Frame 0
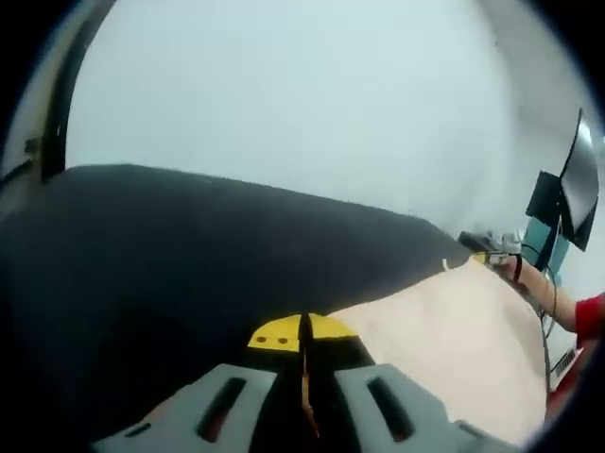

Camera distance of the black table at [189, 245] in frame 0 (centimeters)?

15.7 cm

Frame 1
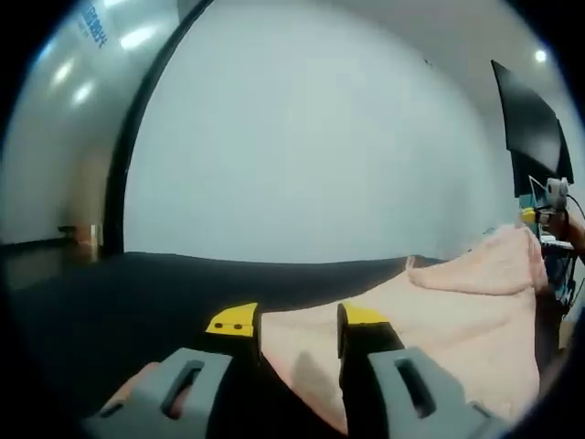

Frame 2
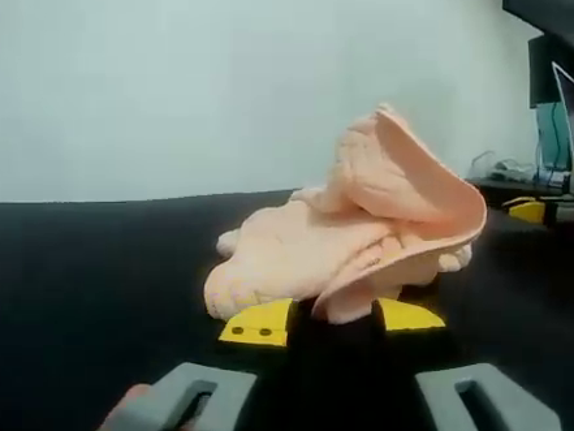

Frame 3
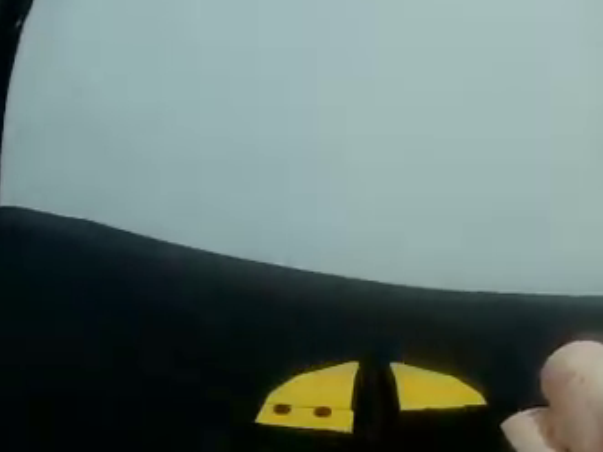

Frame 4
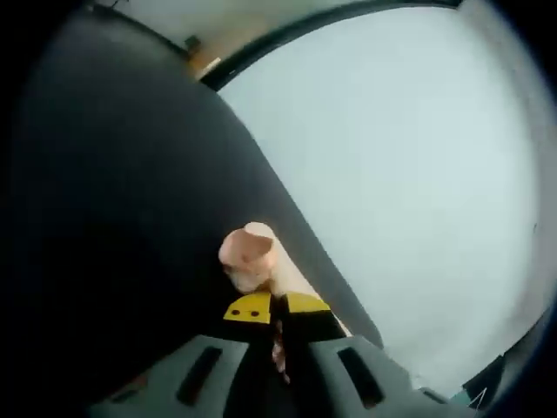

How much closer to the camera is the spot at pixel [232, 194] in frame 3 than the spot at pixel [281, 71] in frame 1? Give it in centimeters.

11.9 cm

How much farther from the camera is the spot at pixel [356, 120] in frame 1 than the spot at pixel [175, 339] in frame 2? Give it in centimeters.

54.0 cm

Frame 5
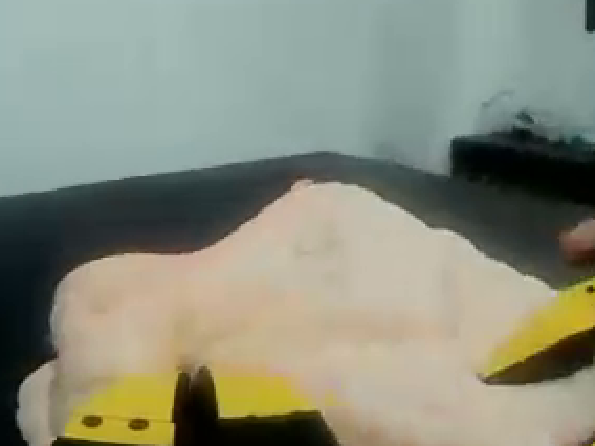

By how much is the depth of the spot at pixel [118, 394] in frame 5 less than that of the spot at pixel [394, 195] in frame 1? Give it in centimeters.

65.5 cm

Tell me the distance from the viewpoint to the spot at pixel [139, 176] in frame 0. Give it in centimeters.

23.7 cm

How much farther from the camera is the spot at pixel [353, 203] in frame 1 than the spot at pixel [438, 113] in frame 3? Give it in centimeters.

23.7 cm

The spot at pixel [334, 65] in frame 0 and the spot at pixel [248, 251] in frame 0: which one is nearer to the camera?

the spot at pixel [248, 251] in frame 0

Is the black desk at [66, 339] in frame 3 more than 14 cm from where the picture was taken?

yep

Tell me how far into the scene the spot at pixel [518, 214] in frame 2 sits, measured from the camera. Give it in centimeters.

25.0 cm

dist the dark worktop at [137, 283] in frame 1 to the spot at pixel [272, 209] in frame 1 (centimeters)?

43.1 cm

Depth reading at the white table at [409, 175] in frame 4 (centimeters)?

47.3 cm

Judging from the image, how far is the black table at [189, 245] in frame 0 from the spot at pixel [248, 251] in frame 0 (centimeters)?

5.6 cm

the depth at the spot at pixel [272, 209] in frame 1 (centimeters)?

59.1 cm

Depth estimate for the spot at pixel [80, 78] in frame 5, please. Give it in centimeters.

39.9 cm

